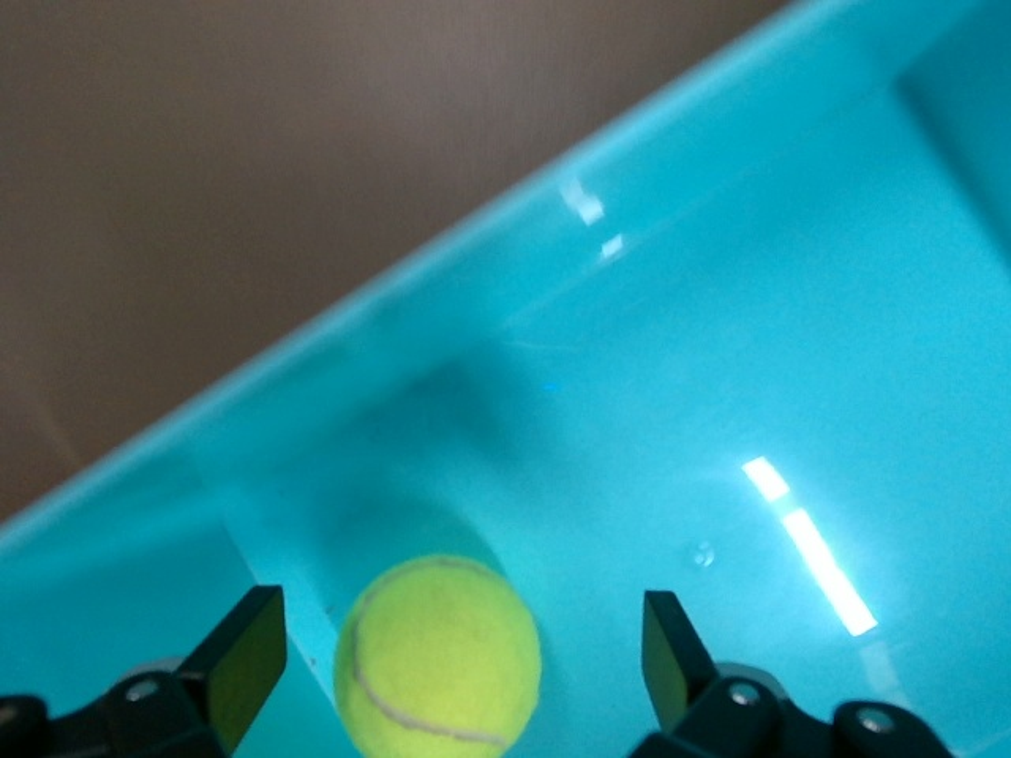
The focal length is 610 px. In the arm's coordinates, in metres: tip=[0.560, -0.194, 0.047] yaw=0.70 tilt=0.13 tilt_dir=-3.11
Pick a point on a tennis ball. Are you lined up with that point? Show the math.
Tennis ball: pixel (436, 667)
Where the gripper would land: (485, 564)
Error right in the picture ~ -0.010 m
Error up in the picture ~ -0.020 m
Picture right, in the arm's axes = (cos(yaw), sin(yaw)) = (cos(0.70), sin(0.70)) = (0.765, 0.644)
Picture up, in the arm's axes = (-sin(yaw), cos(yaw)) = (-0.644, 0.765)
Move = error right * picture right + error up * picture up = -0.010 * (0.765, 0.644) + (-0.020) * (-0.644, 0.765) = (0.005, -0.022) m
Target = tip + move = (0.560, -0.194) + (0.005, -0.022) = (0.565, -0.216) m
Distance to move = sqrt(0.005**2 + (-0.022)**2) = 0.023 m
Lined up (within 0.02 m)? 0.023 >= 0.02, so no
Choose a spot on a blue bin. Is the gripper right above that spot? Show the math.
Blue bin: pixel (703, 367)
Where the gripper would land: (485, 564)
Error right in the picture ~ 0.074 m
Error up in the picture ~ 0.062 m
Picture right, in the arm's axes = (cos(yaw), sin(yaw)) = (cos(0.70), sin(0.70)) = (0.765, 0.644)
Picture up, in the arm's axes = (-sin(yaw), cos(yaw)) = (-0.644, 0.765)
Move = error right * picture right + error up * picture up = 0.074 * (0.765, 0.644) + 0.062 * (-0.644, 0.765) = (0.017, 0.095) m
Target = tip + move = (0.560, -0.194) + (0.017, 0.095) = (0.577, -0.099) m
Distance to move = sqrt(0.017**2 + 0.095**2) = 0.097 m
Lined up (within 0.02 m)? 0.097 >= 0.02, so no
